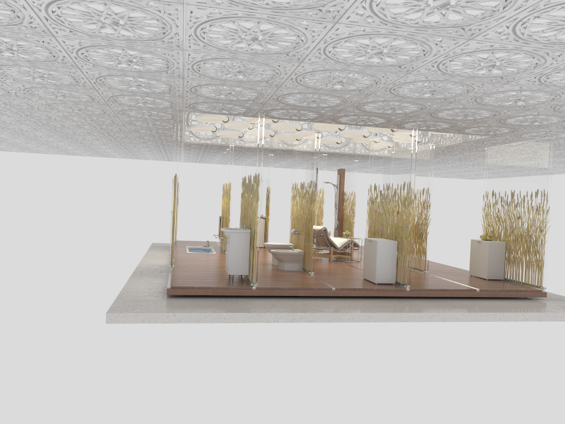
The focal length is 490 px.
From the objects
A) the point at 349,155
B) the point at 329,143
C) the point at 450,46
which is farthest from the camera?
the point at 349,155

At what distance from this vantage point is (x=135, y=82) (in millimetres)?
6517

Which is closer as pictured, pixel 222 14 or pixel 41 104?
pixel 222 14

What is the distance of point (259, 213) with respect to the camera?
7332 mm

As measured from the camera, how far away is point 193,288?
7.18 meters

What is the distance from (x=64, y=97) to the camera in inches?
308

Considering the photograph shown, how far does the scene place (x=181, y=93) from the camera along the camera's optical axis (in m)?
7.03

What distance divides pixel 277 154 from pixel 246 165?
6.88 meters

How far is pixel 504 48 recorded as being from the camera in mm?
4508

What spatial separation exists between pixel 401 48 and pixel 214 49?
6.05 ft

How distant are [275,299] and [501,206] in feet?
16.6

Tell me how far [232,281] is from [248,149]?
2.24 metres

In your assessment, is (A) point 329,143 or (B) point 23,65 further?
(A) point 329,143

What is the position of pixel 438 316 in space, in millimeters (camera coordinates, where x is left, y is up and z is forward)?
(-2200, -1476, 6907)

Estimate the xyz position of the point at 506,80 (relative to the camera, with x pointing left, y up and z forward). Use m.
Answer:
(-2.56, 1.50, 5.60)

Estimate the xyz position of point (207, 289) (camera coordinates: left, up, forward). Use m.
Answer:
(1.10, -1.13, 7.20)

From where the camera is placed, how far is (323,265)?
1029cm

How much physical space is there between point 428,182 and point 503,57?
5167 millimetres

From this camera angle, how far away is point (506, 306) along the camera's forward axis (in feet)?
25.0

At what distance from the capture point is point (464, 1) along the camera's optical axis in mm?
3552

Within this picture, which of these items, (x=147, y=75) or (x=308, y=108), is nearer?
(x=147, y=75)

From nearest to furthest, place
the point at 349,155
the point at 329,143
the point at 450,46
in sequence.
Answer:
the point at 450,46 → the point at 329,143 → the point at 349,155

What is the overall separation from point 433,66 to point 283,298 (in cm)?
394
